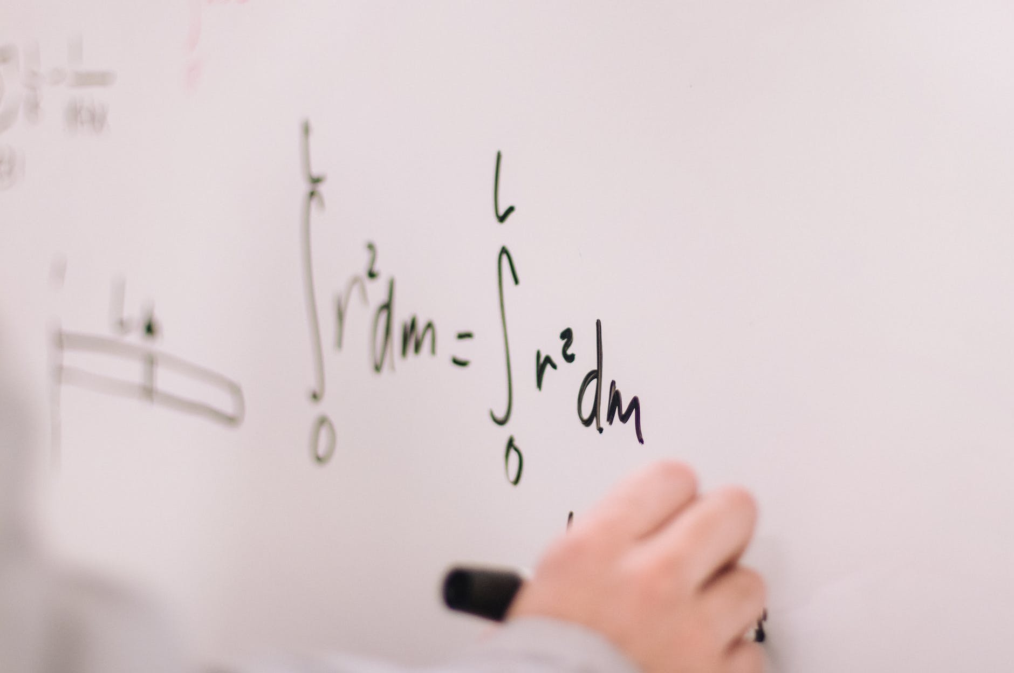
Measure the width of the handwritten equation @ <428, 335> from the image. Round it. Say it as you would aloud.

sixteen centimetres

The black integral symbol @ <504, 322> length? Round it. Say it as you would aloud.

eight centimetres

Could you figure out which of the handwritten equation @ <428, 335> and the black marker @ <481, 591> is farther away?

the handwritten equation

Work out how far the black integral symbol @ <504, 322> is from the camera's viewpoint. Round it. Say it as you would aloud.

forty-one centimetres

